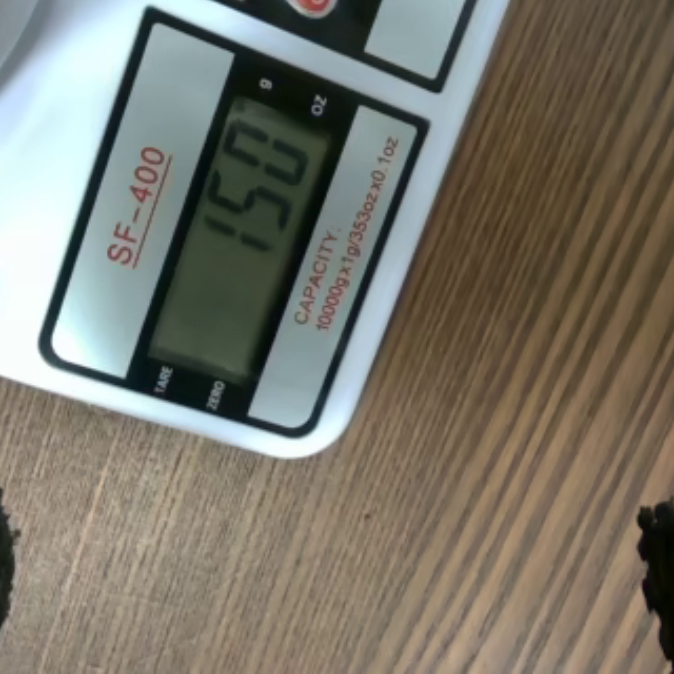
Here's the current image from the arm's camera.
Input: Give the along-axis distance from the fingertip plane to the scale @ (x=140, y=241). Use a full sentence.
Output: The approach-axis offset between the TCP and the scale @ (x=140, y=241) is 4.8cm.
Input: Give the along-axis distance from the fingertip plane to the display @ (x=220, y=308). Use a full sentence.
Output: The approach-axis offset between the TCP and the display @ (x=220, y=308) is 4.6cm.
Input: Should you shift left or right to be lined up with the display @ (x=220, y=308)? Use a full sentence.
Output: Relative to my fingers, the display @ (x=220, y=308) is on my left.
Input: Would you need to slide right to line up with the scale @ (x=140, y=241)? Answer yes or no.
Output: no
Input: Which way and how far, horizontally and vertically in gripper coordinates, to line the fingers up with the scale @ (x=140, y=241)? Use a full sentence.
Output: The in-plane displacement from the gripper axis to the scale @ (x=140, y=241) amounts to 3.7cm to the left and 2.6cm up.
